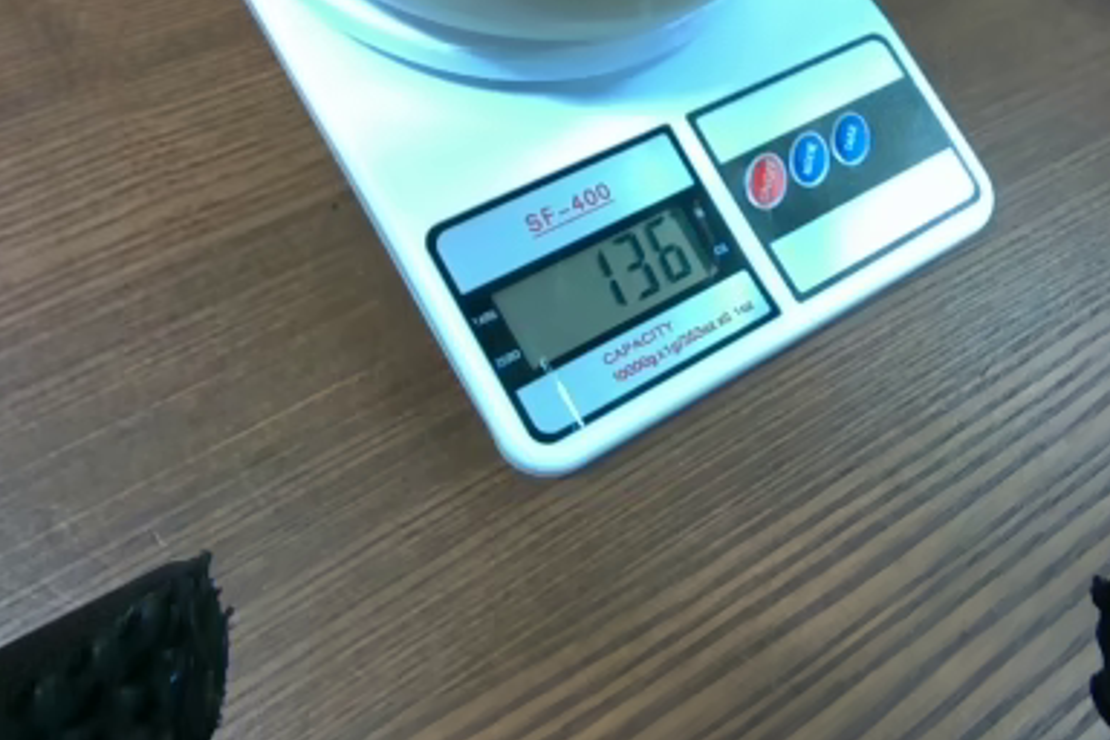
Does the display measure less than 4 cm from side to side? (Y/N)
Y.
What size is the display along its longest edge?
About 5.0 cm.
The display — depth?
About 22.3 cm.
